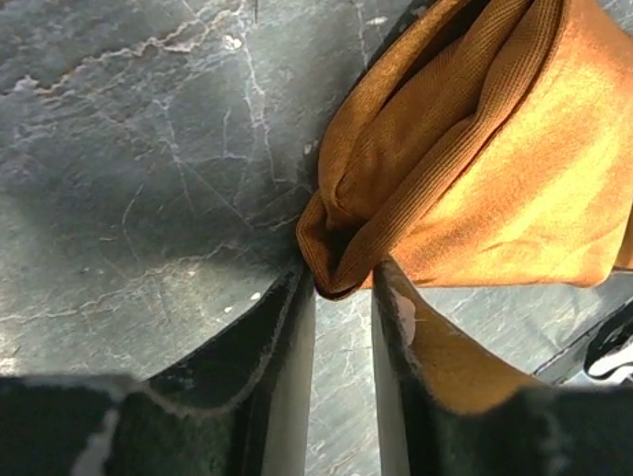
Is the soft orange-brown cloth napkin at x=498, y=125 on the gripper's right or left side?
The answer is right.
